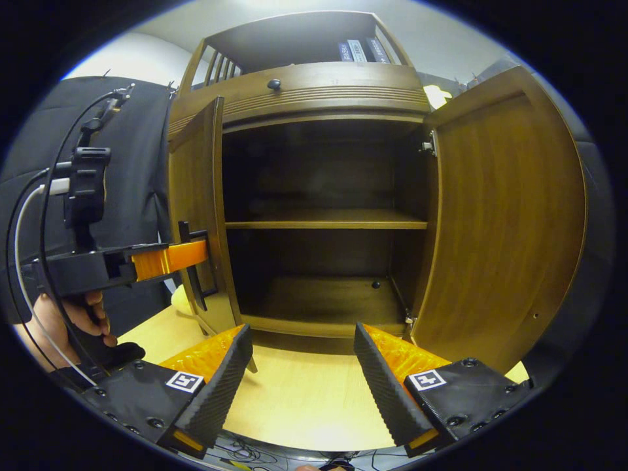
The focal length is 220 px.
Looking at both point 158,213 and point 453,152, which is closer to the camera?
point 453,152

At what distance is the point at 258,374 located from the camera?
1.242 feet

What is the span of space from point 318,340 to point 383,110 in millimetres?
634

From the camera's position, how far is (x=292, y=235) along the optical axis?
761 millimetres

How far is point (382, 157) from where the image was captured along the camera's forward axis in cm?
62.5

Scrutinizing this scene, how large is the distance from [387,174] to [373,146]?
0.376 ft

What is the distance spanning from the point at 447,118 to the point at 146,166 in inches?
48.91

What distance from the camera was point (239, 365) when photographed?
0.102 meters

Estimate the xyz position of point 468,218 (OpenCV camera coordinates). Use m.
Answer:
(0.205, -0.026, 0.221)

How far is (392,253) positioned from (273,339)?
0.505 metres

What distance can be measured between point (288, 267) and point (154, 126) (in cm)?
116.6

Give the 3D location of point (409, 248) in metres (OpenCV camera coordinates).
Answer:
(0.240, 0.037, 0.489)

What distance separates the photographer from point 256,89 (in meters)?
0.306

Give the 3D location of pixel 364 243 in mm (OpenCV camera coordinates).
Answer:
(177, 32, 723)

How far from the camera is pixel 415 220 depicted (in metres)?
0.361

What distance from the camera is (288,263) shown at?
2.608 ft

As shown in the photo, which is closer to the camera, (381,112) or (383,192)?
(381,112)

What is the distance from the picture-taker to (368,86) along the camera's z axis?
0.925ft

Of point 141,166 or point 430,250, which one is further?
point 141,166

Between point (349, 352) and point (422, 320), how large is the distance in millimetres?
233

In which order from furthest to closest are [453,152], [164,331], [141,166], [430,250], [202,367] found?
1. [141,166]
2. [164,331]
3. [430,250]
4. [453,152]
5. [202,367]

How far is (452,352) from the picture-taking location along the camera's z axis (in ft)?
0.696

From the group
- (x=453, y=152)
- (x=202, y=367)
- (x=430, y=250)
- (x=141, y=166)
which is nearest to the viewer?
(x=202, y=367)
